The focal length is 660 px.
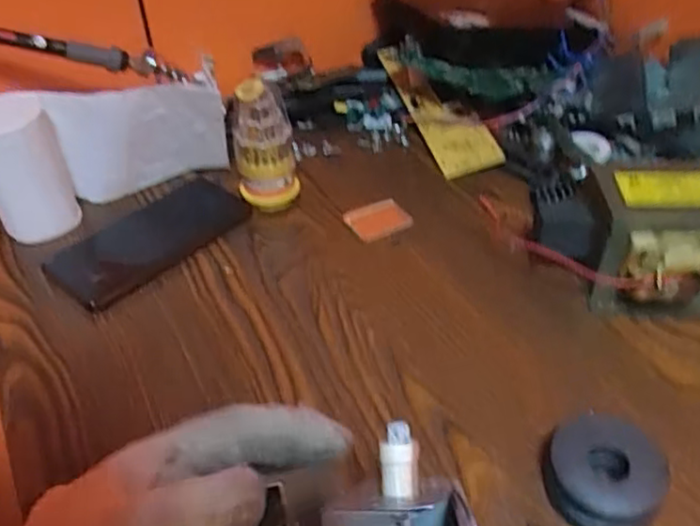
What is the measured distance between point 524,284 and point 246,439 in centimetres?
28.9

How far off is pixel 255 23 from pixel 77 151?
0.681 feet

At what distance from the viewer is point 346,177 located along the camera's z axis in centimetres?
60.4

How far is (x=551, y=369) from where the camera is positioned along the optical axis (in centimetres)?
43.9

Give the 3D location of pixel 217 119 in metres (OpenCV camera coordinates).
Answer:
(-0.114, -0.123, 0.570)

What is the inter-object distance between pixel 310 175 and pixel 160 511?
432mm

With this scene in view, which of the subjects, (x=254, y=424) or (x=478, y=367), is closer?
(x=254, y=424)

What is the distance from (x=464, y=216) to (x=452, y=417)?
0.676 feet

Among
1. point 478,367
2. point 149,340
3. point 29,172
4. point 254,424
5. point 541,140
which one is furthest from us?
point 541,140

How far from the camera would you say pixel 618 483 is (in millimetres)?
350

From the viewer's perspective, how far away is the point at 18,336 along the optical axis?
486 mm

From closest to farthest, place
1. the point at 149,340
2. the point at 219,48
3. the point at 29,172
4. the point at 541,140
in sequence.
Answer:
the point at 149,340, the point at 29,172, the point at 541,140, the point at 219,48

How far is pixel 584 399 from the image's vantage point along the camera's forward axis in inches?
16.51

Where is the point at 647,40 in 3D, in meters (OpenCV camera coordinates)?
(0.286, -0.213, 0.636)

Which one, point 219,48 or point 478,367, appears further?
point 219,48

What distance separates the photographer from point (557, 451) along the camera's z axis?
0.368m

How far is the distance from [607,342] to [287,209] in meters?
0.279

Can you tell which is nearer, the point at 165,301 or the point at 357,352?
the point at 357,352

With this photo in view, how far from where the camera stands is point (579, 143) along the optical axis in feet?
1.945

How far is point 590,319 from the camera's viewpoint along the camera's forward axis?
47.1 centimetres

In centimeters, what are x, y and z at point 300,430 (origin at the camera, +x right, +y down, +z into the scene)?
(-2.1, 7.0, 27.7)

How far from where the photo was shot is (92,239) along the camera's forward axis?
1.797ft

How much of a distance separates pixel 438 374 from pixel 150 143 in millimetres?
333
